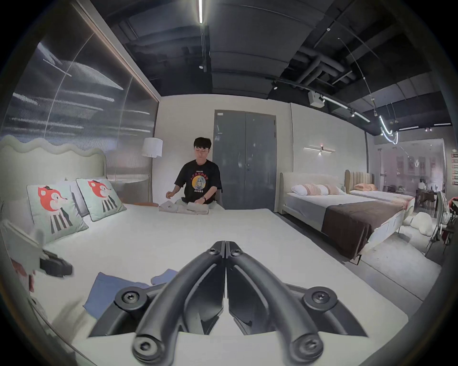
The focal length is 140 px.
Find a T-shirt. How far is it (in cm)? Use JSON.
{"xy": [199, 178], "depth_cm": 150.9}
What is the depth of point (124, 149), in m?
1.682
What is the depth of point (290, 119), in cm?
290.8
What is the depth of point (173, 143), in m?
2.741
